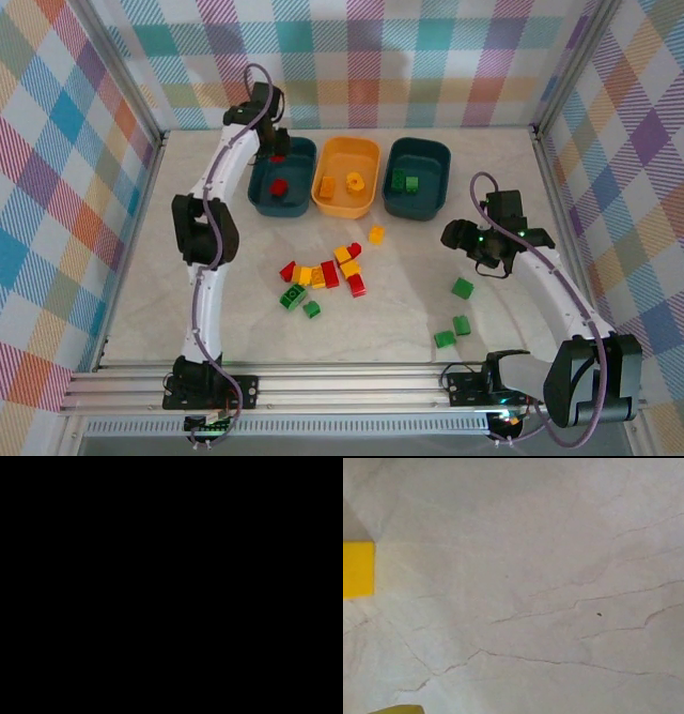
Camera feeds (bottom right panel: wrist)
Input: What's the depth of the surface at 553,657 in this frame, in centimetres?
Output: That's 22.2 cm.
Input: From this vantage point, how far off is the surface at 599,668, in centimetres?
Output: I'd estimate 21.0 cm.
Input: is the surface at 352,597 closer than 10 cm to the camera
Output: No
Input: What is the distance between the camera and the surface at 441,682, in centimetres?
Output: Around 26.0 cm.
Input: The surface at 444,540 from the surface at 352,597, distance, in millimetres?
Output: I get 64 mm.
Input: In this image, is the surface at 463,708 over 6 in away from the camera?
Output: Yes
